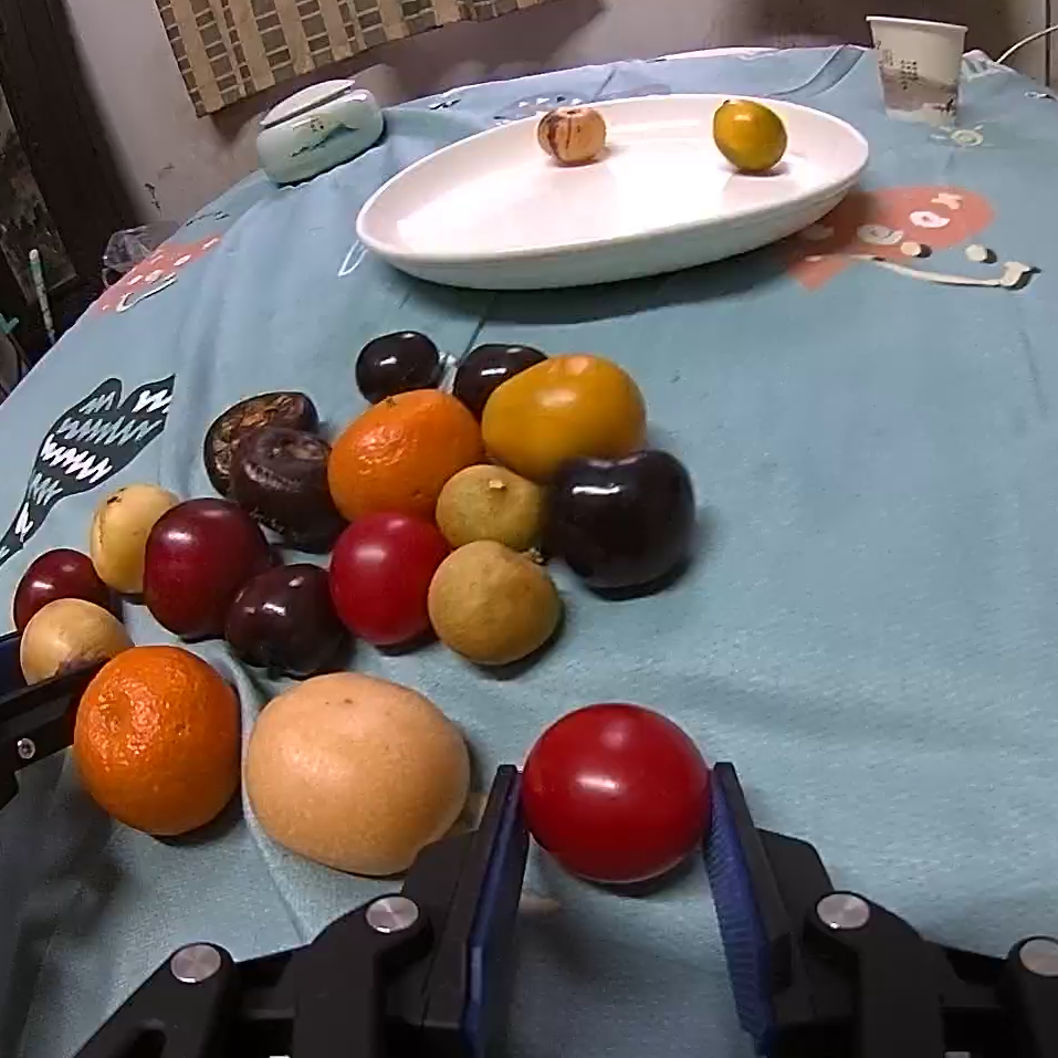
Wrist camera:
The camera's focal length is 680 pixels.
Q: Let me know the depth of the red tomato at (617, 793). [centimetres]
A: ~10.2 cm
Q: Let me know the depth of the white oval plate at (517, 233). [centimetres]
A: ~29.3 cm
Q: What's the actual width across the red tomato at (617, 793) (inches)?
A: ~1.2 in
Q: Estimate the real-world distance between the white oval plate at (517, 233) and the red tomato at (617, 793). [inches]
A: ~11.4 in
